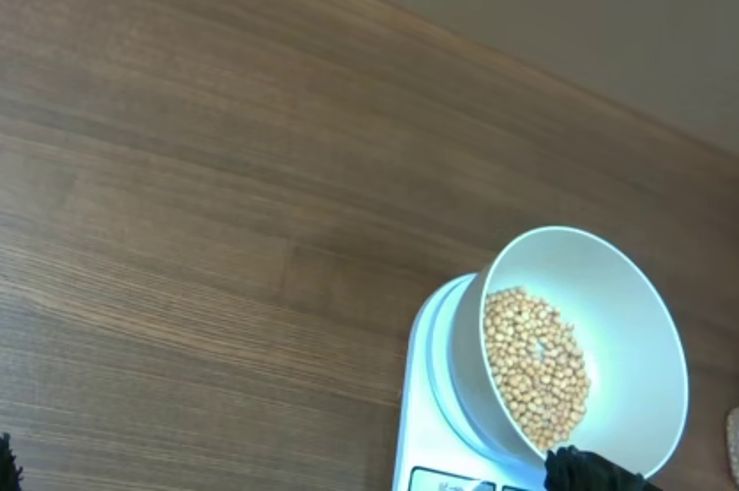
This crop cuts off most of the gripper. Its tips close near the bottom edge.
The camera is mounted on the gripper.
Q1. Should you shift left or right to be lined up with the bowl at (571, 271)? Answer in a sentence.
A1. In the photo, the bowl is found to the right of the gripper.

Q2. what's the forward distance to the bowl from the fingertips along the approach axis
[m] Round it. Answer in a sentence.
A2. The approach-axis offset between the TCP and the bowl is 0.31 meters.

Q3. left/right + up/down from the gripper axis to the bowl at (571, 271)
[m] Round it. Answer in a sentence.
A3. To center the bowl at (571, 271) on the tool axis, the gripper moves 0.20 meters to the right and 0.11 meters down.

